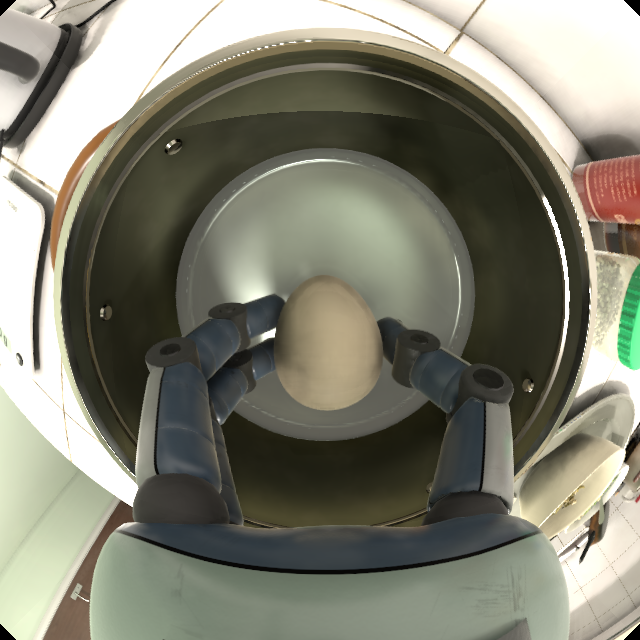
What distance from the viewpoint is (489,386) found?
72 mm

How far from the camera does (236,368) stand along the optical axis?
107mm

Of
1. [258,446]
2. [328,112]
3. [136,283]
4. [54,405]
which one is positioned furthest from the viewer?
[54,405]

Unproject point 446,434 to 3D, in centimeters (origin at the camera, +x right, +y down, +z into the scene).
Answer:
(3.7, 3.4, 6.7)

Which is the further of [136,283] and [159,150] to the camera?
[136,283]

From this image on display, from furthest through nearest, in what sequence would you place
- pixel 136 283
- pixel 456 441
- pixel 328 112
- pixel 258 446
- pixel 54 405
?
pixel 54 405
pixel 258 446
pixel 136 283
pixel 328 112
pixel 456 441

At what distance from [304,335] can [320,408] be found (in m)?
0.03

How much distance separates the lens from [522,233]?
0.09 metres

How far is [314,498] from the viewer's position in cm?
12.7

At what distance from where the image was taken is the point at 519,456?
0.08 m

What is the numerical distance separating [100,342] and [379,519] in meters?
0.16

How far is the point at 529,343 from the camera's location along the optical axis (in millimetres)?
98

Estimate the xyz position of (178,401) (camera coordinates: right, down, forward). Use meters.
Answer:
(-0.033, 0.019, 0.054)

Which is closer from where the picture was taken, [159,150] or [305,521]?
[159,150]

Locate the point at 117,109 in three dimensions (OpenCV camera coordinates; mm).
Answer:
(-172, -179, 127)

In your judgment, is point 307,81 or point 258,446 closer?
point 307,81

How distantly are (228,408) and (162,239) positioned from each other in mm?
88

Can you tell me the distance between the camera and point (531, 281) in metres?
0.09

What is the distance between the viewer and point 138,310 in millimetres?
111

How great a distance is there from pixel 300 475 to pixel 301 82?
0.624 ft

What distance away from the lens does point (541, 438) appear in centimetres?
7.6

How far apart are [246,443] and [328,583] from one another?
0.492ft

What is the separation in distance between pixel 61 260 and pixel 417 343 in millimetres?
133
